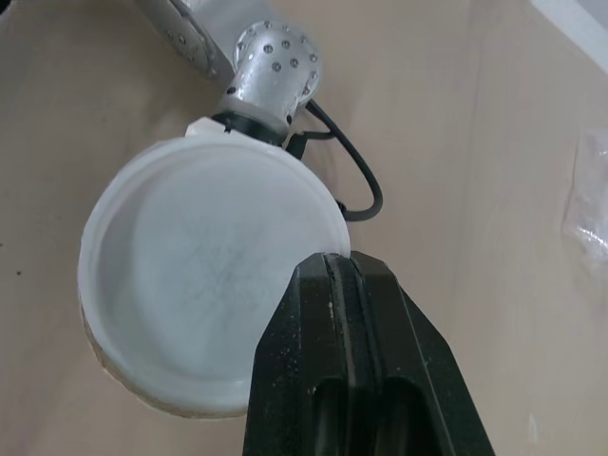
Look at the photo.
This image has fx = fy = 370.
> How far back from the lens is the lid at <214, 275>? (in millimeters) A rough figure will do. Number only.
105
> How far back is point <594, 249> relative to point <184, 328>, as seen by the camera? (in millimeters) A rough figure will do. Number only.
325
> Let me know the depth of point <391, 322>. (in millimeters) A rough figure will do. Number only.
63
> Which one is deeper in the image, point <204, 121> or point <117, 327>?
point <204, 121>
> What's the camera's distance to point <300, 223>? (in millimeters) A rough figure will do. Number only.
105
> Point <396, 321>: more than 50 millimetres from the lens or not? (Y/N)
Y
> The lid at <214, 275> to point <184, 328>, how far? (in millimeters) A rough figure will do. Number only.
16
